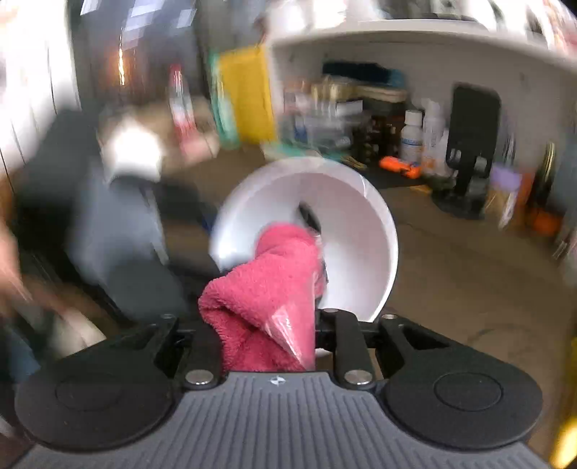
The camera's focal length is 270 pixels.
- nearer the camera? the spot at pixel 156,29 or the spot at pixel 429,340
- The spot at pixel 429,340.
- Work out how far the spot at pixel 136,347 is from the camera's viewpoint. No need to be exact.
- Roughly 0.07 m.
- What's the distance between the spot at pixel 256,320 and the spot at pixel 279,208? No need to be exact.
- Roughly 0.14 m.
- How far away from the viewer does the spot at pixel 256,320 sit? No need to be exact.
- Roughly 0.08 m.
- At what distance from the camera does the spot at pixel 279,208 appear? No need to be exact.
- Roughly 0.21 m.
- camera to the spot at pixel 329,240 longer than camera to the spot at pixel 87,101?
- No.
